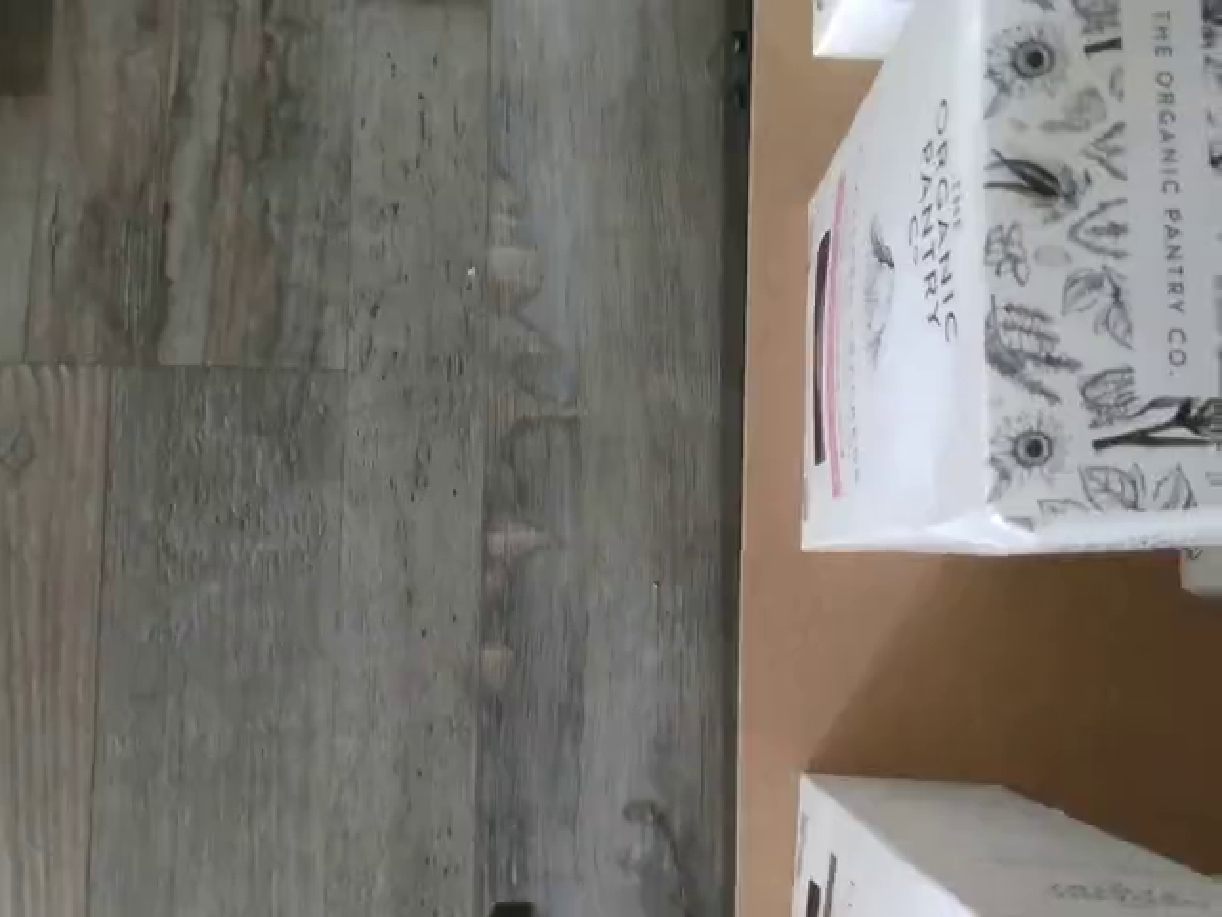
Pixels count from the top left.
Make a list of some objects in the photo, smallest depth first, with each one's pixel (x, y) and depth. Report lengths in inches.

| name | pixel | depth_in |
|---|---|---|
| white patterned box | [1014, 341] | 8.1 |
| white patterned box | [867, 847] | 10.8 |
| brown cardboard box | [1087, 688] | 14.9 |

